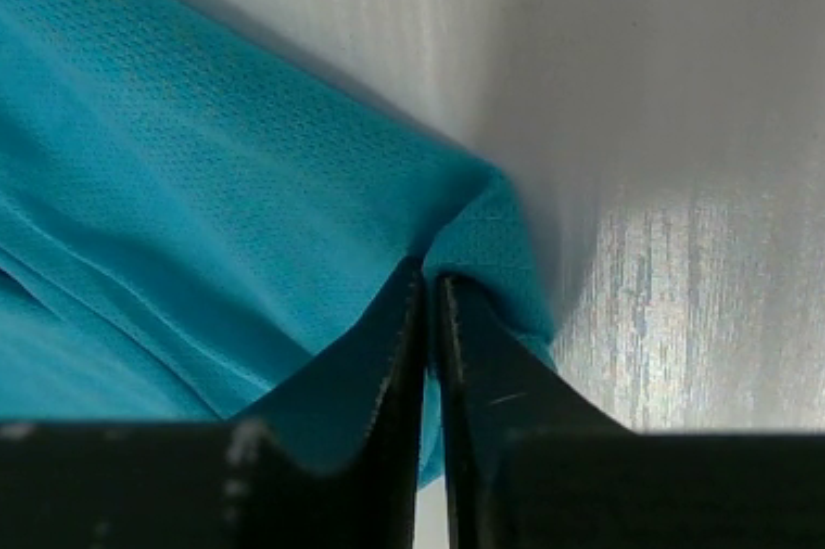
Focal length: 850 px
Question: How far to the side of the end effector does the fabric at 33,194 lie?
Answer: Left by 3.4 in.

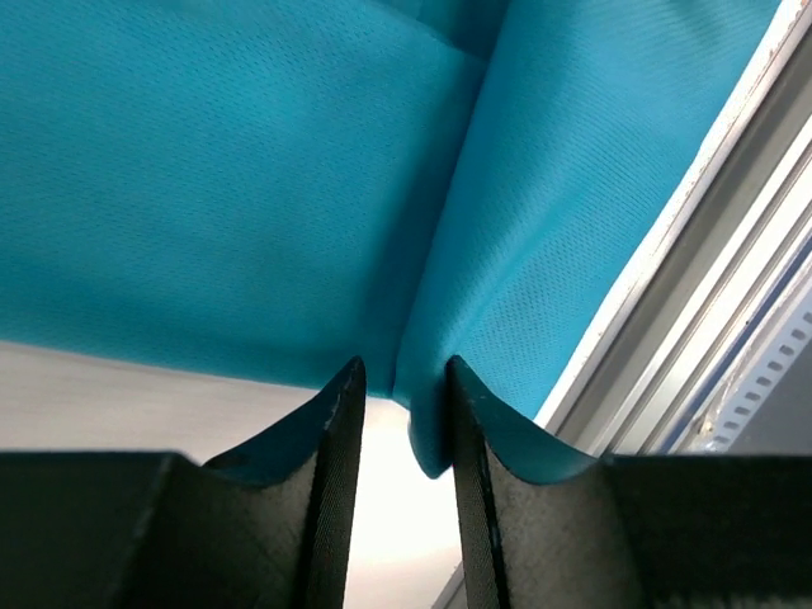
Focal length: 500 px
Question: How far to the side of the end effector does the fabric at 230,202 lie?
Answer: Left by 1.7 in.

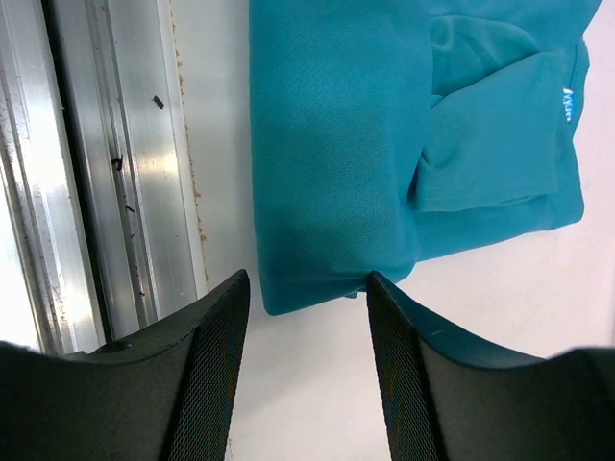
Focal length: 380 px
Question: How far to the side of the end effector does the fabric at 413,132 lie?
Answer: Right by 1.9 in.

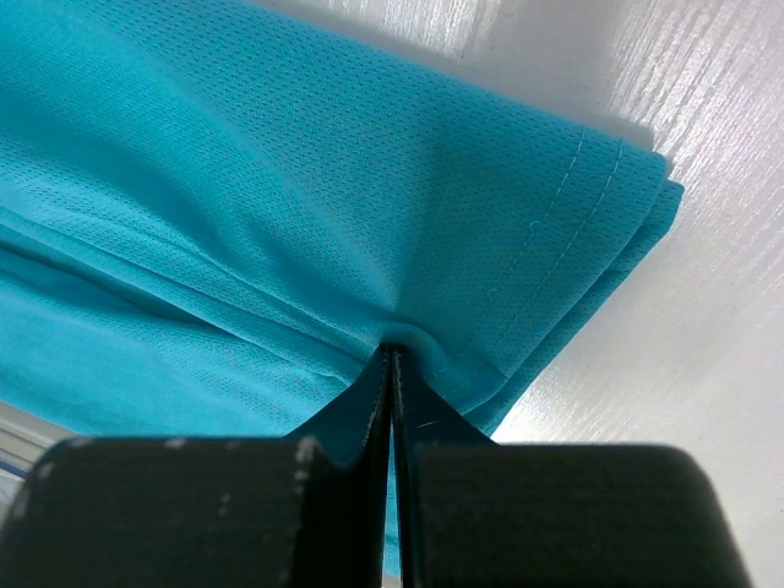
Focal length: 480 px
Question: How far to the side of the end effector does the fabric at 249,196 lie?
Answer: Left by 1.6 in.

